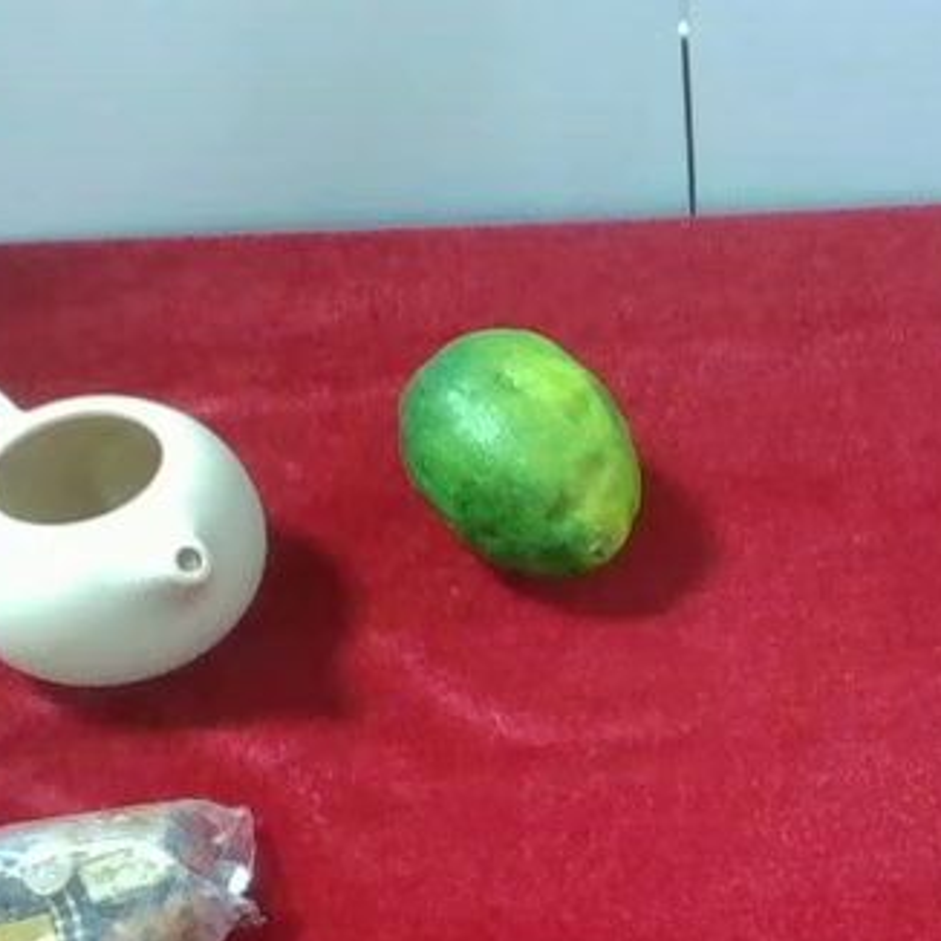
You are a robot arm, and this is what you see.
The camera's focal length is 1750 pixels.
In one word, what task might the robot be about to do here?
Grasping
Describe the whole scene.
A green fruit with yellowish patches sits on a red cloth, with a cream lidless teapot to its left. Part of a clear plastic-wrapped item shows in the lower left corner. Behind the cloth is a pale grey-blue surface with a thin dark vertical line.
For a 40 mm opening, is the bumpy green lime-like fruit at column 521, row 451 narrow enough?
no
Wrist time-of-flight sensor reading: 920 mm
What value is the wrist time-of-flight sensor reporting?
920 mm
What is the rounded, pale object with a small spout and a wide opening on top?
It looks like a small teapot without its lid.
